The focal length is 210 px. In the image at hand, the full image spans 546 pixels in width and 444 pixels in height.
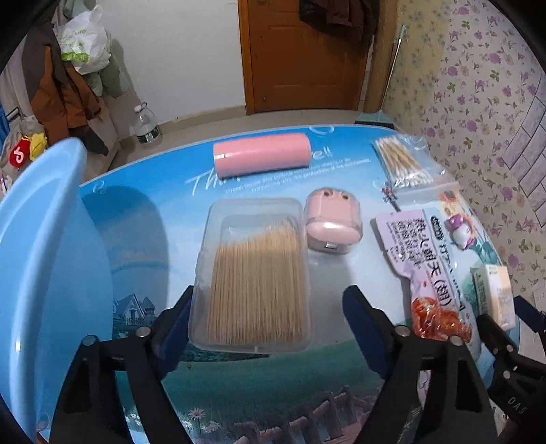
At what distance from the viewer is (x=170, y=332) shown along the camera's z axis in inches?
2.74

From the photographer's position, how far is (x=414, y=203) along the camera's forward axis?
0.169 meters

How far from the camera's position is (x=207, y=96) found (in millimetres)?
1154

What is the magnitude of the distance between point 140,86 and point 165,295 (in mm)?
1490

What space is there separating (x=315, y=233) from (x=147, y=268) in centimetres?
12.5

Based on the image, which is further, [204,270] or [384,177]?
[384,177]

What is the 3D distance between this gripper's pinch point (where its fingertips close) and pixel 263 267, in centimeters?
1.5

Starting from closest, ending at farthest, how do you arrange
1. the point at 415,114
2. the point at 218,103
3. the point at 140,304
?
the point at 140,304 → the point at 415,114 → the point at 218,103

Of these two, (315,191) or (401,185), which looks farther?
(401,185)

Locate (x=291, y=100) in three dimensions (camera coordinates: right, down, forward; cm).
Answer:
(13.7, -94.0, 129.2)

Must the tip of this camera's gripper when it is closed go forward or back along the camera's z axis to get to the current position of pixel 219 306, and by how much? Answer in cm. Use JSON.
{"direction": "back", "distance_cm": 2.0}

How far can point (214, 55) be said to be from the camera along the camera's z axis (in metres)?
0.912

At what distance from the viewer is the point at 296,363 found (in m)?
0.102

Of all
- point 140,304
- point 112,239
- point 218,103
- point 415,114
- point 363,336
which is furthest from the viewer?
point 218,103

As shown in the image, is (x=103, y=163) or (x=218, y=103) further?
(x=218, y=103)

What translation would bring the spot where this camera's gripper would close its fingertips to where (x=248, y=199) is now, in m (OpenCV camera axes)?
(-0.019, -0.061, 0.037)

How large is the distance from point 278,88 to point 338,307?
58.46 inches

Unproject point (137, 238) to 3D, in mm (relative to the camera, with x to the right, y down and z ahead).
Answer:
(-115, 6, 153)

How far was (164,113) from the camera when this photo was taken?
1.154 m

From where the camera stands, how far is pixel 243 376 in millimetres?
98

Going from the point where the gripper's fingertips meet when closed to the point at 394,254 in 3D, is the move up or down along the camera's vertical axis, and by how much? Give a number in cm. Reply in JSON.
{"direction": "up", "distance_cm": 1.8}

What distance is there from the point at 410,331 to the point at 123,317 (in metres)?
0.173

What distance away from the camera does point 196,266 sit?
0.133 metres

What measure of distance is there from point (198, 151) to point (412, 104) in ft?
4.572

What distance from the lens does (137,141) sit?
1.210 meters

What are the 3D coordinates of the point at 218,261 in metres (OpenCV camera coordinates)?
(-0.035, 0.019, 0.132)

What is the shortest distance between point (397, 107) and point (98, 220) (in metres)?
1.607
